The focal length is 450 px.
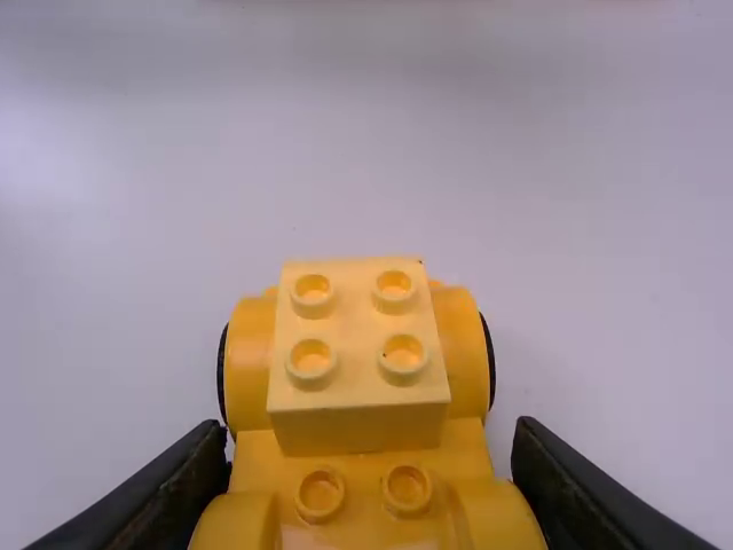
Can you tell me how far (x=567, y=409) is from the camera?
11.9cm

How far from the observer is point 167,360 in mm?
128

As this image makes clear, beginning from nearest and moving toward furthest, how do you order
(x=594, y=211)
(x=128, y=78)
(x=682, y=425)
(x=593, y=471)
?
(x=593, y=471) → (x=682, y=425) → (x=594, y=211) → (x=128, y=78)

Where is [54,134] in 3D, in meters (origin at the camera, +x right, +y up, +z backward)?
(-0.141, 0.065, -0.199)

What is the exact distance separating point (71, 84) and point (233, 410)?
0.742 ft

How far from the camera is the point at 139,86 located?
227mm

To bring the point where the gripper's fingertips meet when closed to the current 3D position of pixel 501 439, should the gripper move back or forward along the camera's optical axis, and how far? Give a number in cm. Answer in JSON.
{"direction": "forward", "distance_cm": 1.9}

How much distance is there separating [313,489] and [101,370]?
0.080 meters

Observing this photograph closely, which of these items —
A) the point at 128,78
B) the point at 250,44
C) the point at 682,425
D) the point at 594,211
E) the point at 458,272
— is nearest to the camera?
the point at 682,425

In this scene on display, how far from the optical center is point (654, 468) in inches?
4.31

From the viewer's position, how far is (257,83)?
0.753 feet

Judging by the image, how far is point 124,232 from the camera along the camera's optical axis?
16.0 centimetres

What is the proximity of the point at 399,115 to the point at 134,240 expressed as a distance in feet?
0.418

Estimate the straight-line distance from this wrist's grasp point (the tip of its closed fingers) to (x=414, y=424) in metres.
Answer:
0.020

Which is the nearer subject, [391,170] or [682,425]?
[682,425]

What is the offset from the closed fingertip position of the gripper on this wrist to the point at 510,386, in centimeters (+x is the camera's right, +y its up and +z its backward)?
(3.8, 0.6, -2.8)

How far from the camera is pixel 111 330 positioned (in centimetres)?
13.4

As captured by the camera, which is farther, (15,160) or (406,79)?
(406,79)

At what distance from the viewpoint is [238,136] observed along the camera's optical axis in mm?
199

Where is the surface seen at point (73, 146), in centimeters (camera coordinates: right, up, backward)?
(-12.8, 5.9, -19.4)

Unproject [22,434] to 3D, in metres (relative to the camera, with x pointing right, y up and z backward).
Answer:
(-0.088, -0.039, -0.114)

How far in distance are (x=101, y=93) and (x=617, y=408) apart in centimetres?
25.9

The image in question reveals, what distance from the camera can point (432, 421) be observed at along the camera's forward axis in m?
0.079

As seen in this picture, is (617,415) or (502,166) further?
(502,166)

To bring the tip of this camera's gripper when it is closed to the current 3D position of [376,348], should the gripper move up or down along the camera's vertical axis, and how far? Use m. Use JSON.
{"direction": "up", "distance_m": 0.022}

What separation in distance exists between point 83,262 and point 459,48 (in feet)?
0.732

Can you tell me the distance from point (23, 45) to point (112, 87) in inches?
3.24
